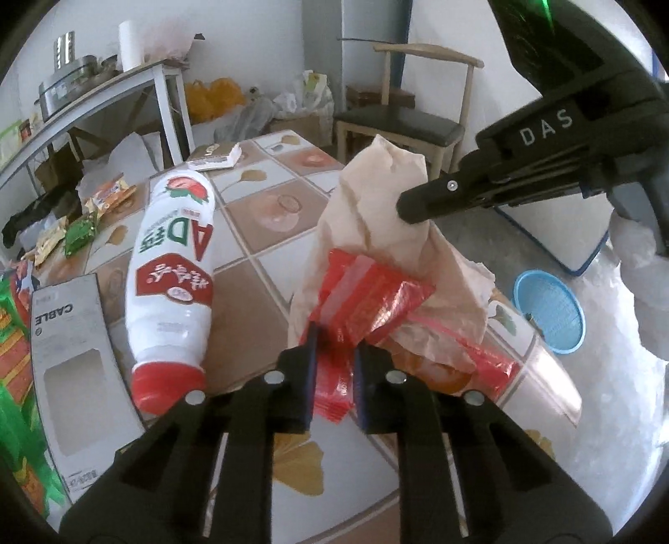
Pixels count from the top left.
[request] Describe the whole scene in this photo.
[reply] Black gripper fingers reach over a tiled table holding a white bottle, a grey box, red plastic packaging and crumpled brown paper. Another black gripper arm comes in from the right. Behind the table are a wooden chair, a blue basket on the floor and a cluttered side table with metal containers.
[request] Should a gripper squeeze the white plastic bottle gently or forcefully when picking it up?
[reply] Gently
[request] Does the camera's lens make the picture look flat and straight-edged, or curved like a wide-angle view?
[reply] It has a curved, wide-angle look, with dark rounded corners.
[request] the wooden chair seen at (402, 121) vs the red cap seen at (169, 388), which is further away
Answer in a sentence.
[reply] The farther one is the wooden chair.
